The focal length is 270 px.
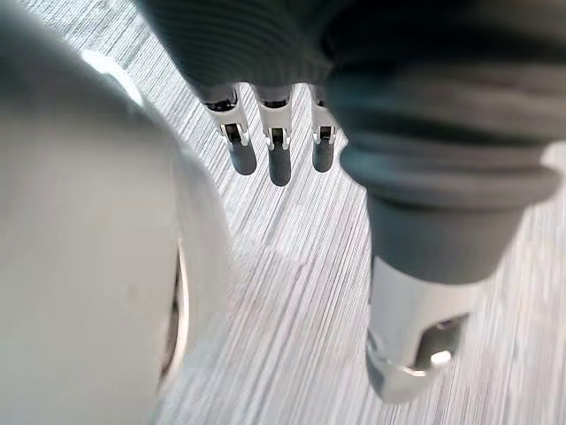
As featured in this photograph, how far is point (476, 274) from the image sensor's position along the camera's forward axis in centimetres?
6.4

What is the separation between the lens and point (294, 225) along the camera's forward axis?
1.910 ft

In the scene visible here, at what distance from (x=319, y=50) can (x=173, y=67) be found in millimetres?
608

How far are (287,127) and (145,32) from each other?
0.580m

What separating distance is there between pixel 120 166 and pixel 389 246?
0.195 m

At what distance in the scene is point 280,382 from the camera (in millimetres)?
527

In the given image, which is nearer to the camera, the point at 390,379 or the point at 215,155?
the point at 390,379

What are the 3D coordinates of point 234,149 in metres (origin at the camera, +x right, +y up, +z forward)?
(-0.038, 0.045, 0.173)

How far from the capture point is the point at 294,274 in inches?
22.38

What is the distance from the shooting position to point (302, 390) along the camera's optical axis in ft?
1.769

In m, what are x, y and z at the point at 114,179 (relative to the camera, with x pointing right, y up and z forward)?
(-0.123, 0.027, 0.183)

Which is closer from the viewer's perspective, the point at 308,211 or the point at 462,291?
the point at 462,291

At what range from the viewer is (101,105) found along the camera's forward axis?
0.529 feet

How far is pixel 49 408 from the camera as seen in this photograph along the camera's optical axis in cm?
16.1

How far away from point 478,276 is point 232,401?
553mm

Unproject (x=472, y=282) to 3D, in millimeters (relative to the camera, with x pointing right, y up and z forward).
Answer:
(44, -16, 66)

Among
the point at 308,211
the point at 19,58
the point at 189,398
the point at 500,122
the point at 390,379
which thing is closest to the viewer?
the point at 500,122

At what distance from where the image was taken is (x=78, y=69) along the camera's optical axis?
174 mm

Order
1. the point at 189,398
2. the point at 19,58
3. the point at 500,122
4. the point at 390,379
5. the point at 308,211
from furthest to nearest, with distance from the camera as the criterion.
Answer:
the point at 308,211, the point at 189,398, the point at 19,58, the point at 390,379, the point at 500,122

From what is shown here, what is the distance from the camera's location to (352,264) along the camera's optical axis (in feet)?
2.005

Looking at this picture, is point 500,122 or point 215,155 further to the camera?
point 215,155

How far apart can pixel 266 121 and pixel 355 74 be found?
0.090m

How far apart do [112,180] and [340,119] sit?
0.182 meters
